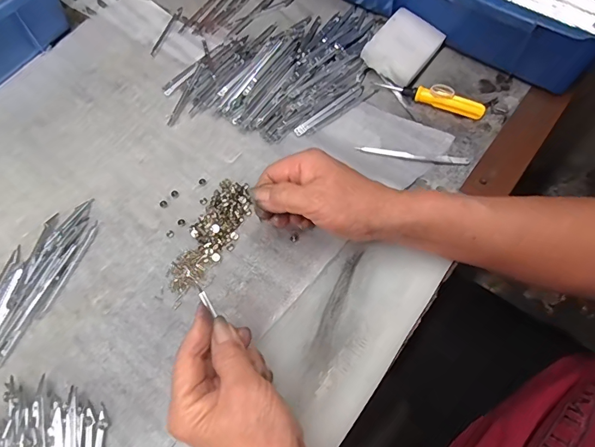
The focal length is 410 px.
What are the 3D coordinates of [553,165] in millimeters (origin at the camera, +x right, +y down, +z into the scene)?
(659, -148, 1053)

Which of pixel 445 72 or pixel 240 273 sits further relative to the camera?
pixel 445 72

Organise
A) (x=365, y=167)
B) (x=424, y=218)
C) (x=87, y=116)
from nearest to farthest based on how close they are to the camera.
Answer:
(x=424, y=218), (x=365, y=167), (x=87, y=116)

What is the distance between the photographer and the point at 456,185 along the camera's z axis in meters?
0.382

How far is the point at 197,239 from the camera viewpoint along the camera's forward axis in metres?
0.368

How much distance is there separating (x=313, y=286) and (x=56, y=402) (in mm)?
215

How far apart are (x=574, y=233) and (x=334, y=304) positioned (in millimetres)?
178

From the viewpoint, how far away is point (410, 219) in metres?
0.289

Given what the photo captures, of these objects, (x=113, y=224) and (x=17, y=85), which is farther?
(x=17, y=85)

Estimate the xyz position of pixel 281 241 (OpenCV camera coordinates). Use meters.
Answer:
(-0.014, 0.016, 0.366)

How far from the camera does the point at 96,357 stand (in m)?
0.331

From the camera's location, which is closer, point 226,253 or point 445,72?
point 226,253

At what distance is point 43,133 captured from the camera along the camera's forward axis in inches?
16.87

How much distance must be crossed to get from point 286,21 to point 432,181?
0.874 ft

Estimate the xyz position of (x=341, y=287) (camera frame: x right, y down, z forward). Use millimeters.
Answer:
(36, 52, 337)

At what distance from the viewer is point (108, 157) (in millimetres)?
414

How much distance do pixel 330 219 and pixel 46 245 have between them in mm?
261

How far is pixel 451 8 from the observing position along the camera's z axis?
40.5 centimetres

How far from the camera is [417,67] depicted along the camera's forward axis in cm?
41.7

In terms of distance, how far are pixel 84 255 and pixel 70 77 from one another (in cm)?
22.3

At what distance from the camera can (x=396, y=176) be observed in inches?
15.01

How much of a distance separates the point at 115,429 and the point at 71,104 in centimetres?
33.4

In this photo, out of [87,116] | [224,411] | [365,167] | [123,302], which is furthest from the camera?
[87,116]
